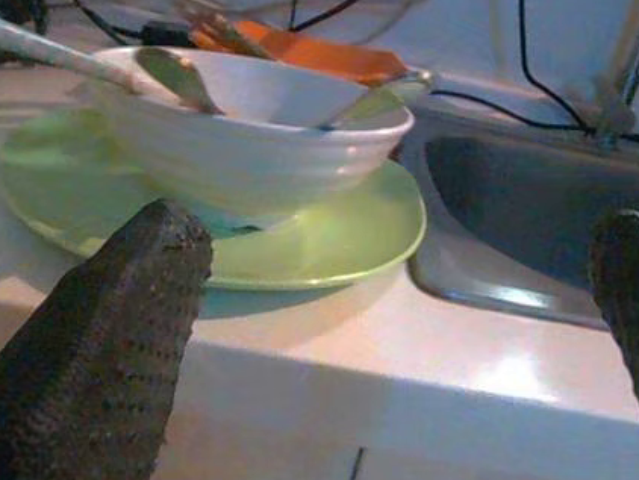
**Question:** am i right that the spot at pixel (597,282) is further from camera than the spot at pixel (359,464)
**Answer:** No

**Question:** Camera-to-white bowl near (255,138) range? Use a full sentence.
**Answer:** The white bowl near (255,138) is at a depth of 24.0cm.

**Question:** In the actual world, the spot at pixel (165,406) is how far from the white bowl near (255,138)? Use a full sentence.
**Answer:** The spot at pixel (165,406) and the white bowl near (255,138) are 16.5cm apart.

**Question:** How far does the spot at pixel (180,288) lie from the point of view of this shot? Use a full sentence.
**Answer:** The spot at pixel (180,288) appears at a camera distance of 9.2cm.

